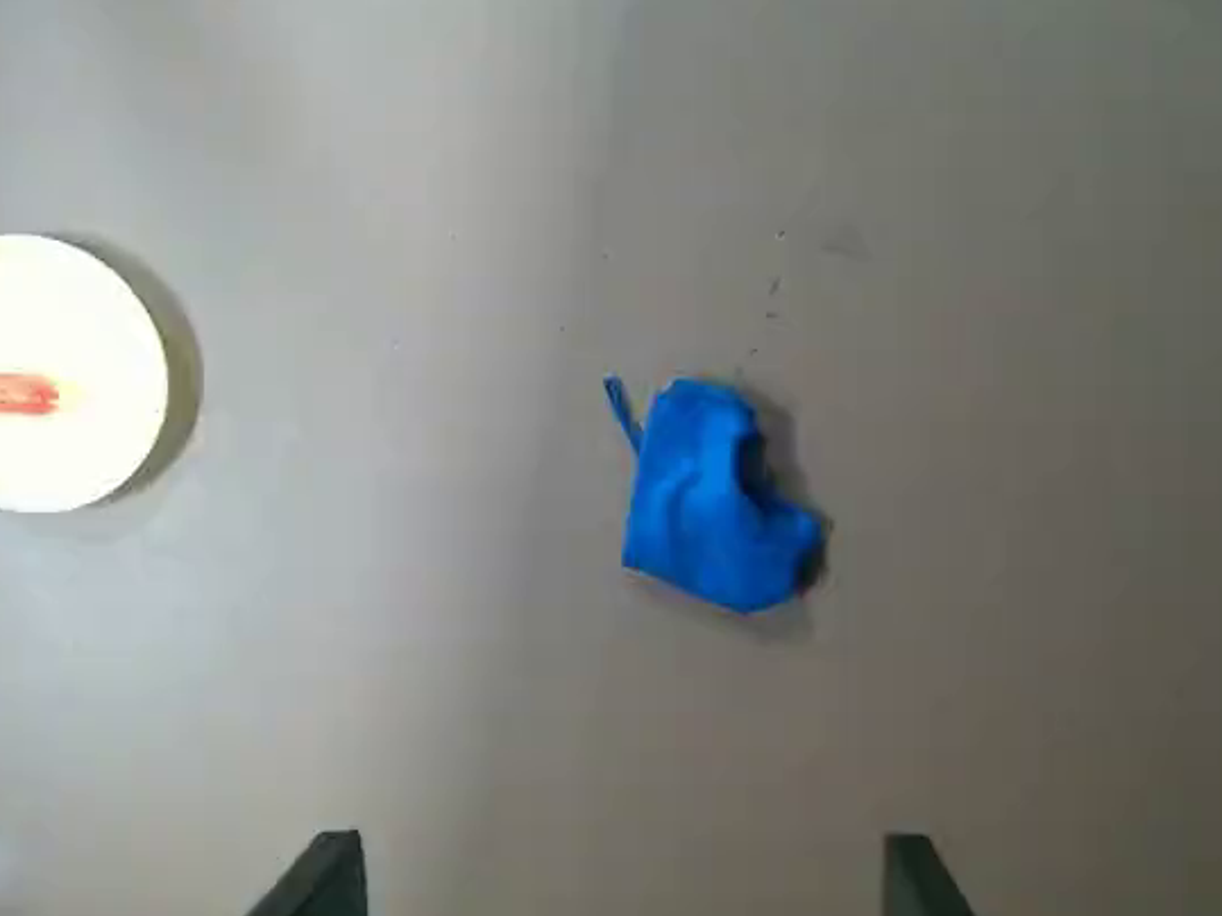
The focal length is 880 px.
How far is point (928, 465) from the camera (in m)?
0.62
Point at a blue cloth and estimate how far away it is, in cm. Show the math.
Position in the image: (713, 531)
Edge pixels: (705, 381), (729, 606)
Size in pixels = √((729 − 705)² + (606 − 381)²) = 226 px
Actual size ≈ 15.2 cm
Depth = focal length × actual size / size in pixels = 880 × 15.2 / 226 = 59.2 cm
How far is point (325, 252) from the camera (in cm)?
59.7
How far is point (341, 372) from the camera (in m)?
0.61
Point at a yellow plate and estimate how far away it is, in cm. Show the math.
Position in the image: (44, 309)
Edge pixels: (58, 241), (58, 511)
Size in pixels = 511 − 241 = 270 px
Actual size ≈ 18.2 cm
Depth = focal length × actual size / size in pixels = 880 × 18.2 / 270 = 59.3 cm
